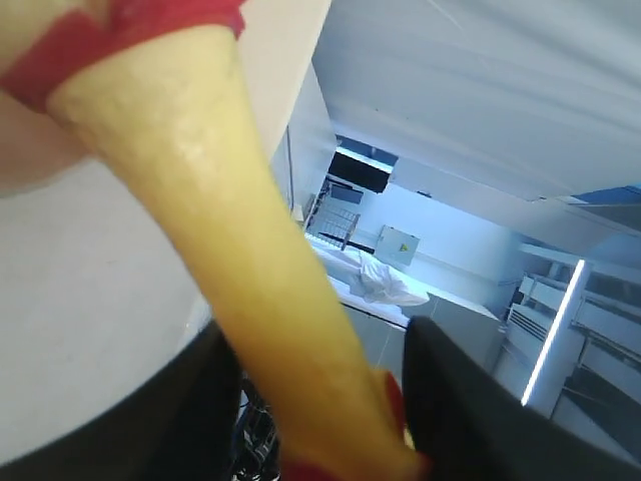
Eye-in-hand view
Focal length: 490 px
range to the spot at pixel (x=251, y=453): 1482 millimetres
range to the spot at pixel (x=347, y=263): 3508 millimetres
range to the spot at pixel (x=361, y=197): 5599 millimetres
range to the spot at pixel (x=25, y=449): 439 millimetres
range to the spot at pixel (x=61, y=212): 382 millimetres
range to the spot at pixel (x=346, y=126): 1932 millimetres
